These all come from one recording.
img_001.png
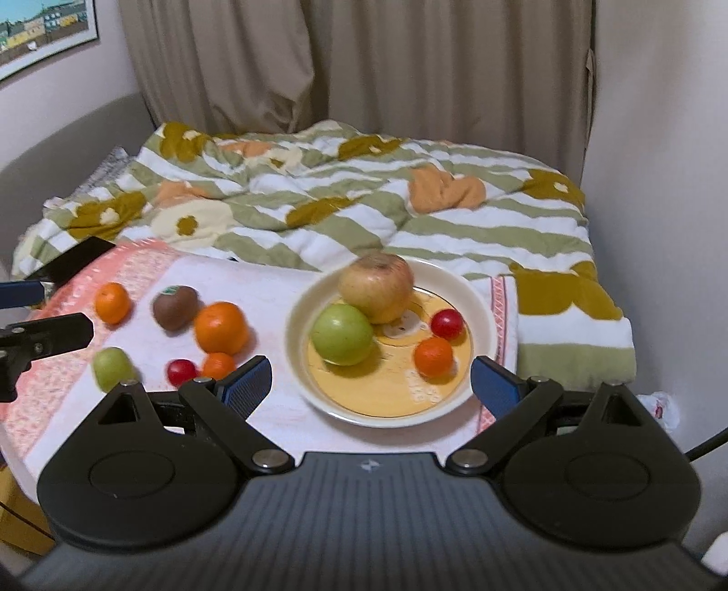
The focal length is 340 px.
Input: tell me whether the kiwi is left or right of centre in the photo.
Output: Left
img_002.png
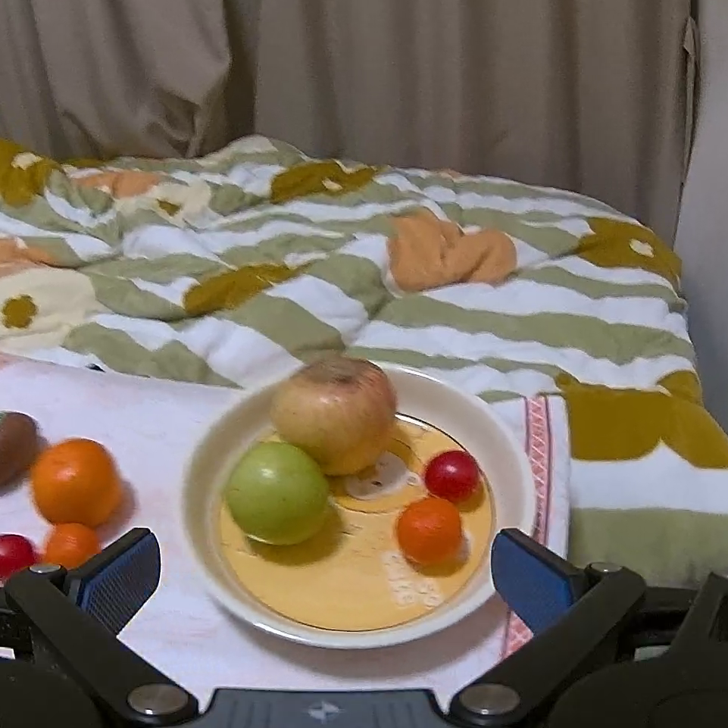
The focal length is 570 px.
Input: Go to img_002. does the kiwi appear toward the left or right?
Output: Left
